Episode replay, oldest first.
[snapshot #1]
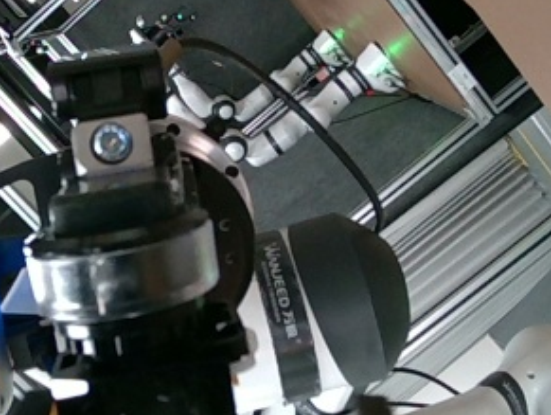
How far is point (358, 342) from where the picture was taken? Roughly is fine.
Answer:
0.31 metres from the camera.
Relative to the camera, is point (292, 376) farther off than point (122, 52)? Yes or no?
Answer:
yes
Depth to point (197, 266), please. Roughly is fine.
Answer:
About 0.18 metres from the camera.
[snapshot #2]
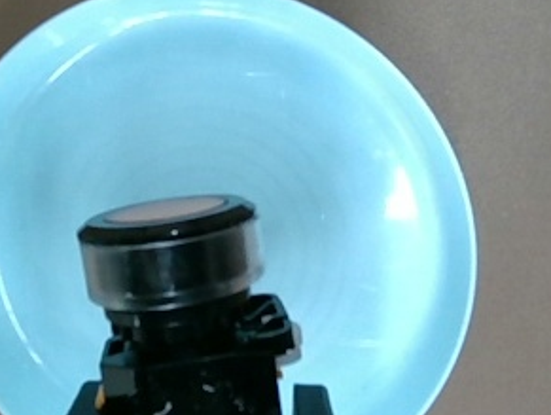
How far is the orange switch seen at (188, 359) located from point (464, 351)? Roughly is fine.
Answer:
Around 0.15 metres, point to point.
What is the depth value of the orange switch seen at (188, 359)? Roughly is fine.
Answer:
It's about 0.14 metres away.
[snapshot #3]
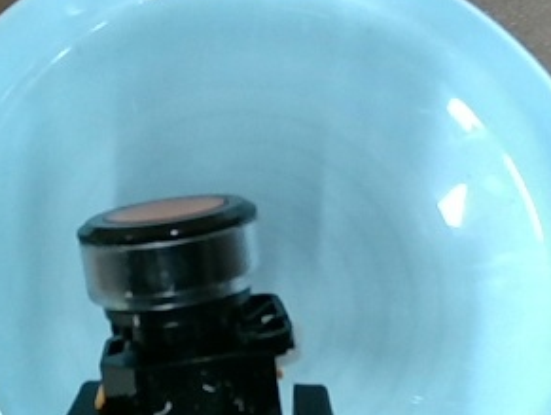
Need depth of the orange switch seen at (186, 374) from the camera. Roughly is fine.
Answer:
0.14 metres.
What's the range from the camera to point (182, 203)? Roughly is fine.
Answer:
Around 0.16 metres.
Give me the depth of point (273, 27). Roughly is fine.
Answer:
Roughly 0.17 metres.
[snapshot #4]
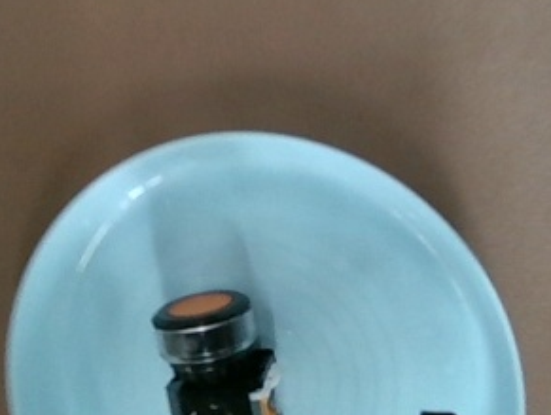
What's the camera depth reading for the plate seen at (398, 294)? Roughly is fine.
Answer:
Approximately 0.25 metres.
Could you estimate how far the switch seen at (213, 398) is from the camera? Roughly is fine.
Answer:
Roughly 0.24 metres from the viewpoint.
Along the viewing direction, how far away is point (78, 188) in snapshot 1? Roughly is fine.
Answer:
Its depth is about 0.18 metres.
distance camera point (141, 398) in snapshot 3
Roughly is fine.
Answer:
0.14 metres or so.
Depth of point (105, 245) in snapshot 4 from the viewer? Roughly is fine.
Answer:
Roughly 0.27 metres.
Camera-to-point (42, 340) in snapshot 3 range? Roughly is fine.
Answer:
Estimated at 0.20 metres.
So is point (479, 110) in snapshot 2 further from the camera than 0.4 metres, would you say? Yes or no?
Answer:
no
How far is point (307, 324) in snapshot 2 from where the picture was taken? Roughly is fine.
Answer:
I'd estimate 0.26 metres.
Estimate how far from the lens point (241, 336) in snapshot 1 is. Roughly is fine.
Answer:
Close to 0.19 metres.
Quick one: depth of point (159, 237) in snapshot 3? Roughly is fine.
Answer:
That's 0.14 metres.
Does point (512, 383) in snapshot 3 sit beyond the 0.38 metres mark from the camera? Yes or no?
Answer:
no
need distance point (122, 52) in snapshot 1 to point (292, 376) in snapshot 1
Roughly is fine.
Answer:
Close to 0.17 metres.
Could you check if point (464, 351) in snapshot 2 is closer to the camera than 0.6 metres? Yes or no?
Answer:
yes
